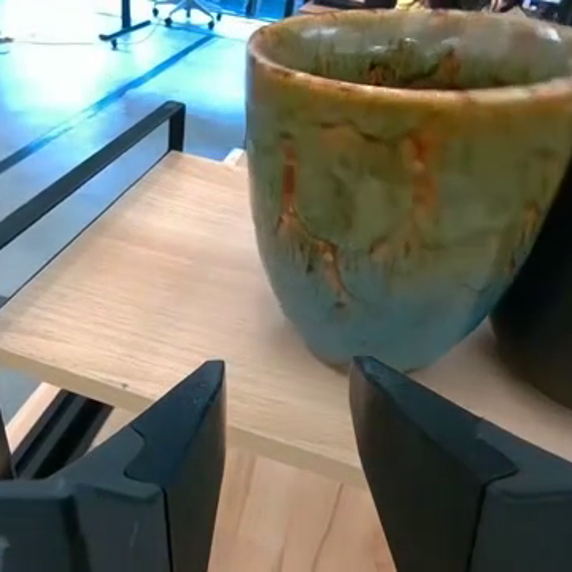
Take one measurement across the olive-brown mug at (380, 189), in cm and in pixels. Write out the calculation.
True size ≈ 8.5 cm
Endpoints: (250, 189), (556, 189)
Size in pixels = 556 - 250 = 306 px
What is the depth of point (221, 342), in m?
0.202
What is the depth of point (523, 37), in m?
0.162
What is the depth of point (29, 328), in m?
0.194
